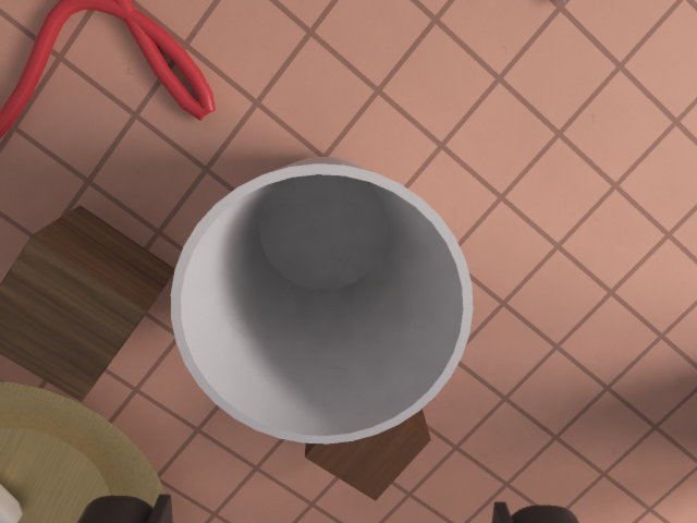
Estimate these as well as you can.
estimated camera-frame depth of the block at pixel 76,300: 9.4 inches
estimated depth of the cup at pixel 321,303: 11.0 inches
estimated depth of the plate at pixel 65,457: 12.3 inches
